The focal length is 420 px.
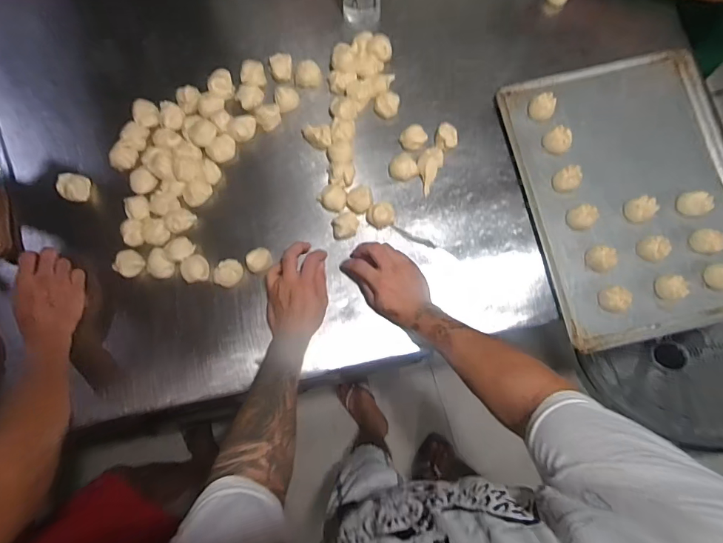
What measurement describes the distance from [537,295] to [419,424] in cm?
91.9

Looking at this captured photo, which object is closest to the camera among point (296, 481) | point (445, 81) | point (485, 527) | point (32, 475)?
point (485, 527)

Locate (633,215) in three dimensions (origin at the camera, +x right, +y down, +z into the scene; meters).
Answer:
(0.439, -0.090, 0.677)

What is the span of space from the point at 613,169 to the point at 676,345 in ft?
1.976

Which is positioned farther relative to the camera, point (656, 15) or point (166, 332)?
point (656, 15)

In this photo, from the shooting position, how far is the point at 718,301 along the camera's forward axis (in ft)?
2.135

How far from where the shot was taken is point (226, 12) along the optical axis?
787mm

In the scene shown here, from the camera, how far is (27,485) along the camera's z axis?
453 millimetres

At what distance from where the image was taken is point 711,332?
1.101 metres

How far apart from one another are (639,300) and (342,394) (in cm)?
99.6

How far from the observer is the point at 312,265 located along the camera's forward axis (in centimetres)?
65.7

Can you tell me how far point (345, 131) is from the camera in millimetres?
718

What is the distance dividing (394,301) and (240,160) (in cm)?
37.3

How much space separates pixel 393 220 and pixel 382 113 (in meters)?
0.192

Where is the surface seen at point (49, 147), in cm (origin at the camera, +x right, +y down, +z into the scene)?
(-55.8, -22.1, 75.0)

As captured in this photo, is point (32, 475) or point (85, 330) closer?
point (32, 475)

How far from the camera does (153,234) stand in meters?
0.706

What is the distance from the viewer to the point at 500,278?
27.53 inches

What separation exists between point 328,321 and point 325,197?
0.682 feet

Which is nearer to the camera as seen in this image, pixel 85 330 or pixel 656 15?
pixel 85 330

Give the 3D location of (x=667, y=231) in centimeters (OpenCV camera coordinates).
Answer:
(49.9, -6.5, 68.1)

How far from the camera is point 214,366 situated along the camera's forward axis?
68.4 centimetres

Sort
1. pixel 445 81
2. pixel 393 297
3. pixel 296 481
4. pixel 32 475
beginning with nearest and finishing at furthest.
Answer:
1. pixel 32 475
2. pixel 393 297
3. pixel 445 81
4. pixel 296 481
